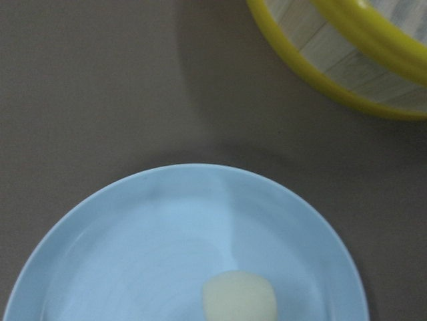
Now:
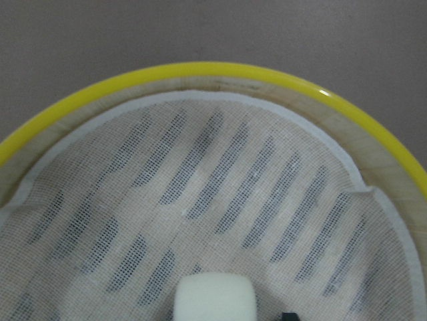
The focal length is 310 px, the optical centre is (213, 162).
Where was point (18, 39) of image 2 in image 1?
out of view
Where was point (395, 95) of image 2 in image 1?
out of view
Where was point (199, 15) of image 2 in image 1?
out of view
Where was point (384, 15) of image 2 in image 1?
out of view
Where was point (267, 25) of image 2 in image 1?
out of view
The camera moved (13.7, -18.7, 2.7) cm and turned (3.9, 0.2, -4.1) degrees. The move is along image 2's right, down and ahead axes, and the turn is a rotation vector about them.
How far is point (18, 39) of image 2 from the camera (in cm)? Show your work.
In image 1: out of view, so can't triangulate
Estimated depth ≈ 18.0 cm
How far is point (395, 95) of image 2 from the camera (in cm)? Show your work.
In image 1: out of view, so can't triangulate
Estimated depth ≈ 19.7 cm
